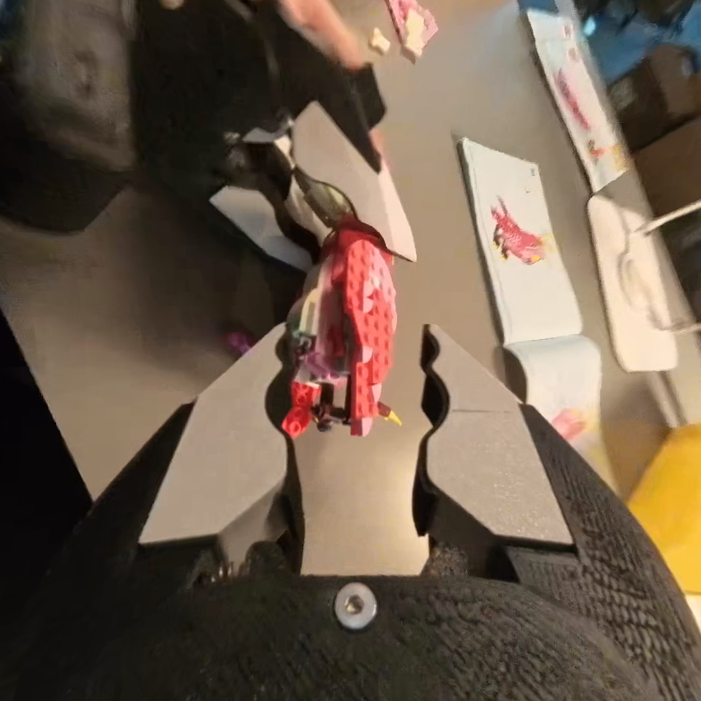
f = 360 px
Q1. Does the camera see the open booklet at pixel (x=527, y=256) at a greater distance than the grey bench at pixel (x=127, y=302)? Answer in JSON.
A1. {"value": true}

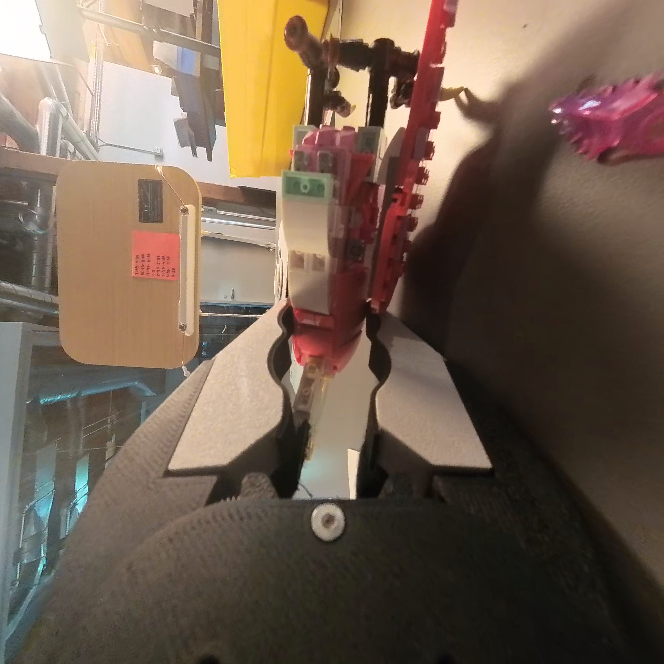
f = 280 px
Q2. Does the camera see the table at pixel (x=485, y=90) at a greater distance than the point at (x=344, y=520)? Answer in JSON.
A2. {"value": true}

